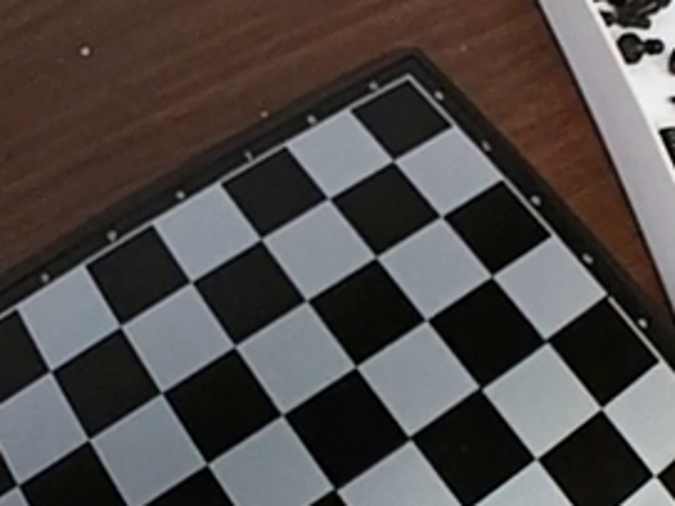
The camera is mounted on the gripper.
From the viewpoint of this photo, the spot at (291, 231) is thirty-two centimetres away.
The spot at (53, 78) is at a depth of thirty-eight centimetres.
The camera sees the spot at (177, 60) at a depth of thirty-nine centimetres.
